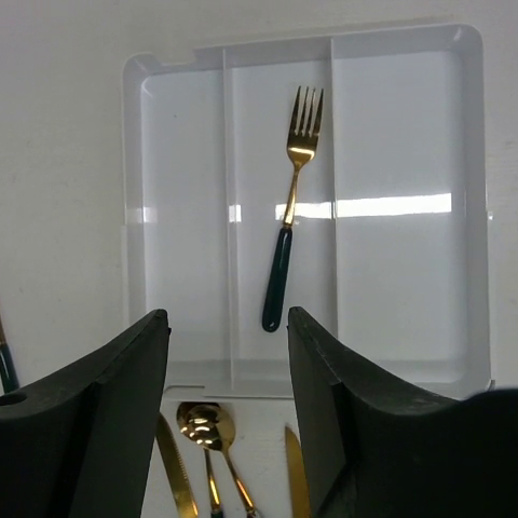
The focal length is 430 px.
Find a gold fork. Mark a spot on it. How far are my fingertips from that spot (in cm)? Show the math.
Where the fingertips would meet: pixel (227, 317), depth ~ 14.9 cm
Gold fork: pixel (303, 130), depth ~ 33.8 cm
Forward = object depth - fingertip depth = 33.8 - 14.9 = 18.9 cm
Right of the fingertips ~ 5.4 cm
Down from the fingertips ~ -12.4 cm
Straight-line distance = sqrt(forward**2 + right**2 + down**2) = sqrt(18.9**2 + 5.4**2 + (-12.4)**2) = 23.2 cm
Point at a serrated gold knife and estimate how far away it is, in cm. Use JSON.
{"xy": [177, 475], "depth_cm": 36.7}
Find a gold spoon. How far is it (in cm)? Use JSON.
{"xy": [208, 425], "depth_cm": 34.2}
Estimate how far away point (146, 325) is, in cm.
12.4
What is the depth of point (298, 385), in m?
0.118
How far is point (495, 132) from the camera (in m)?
0.324
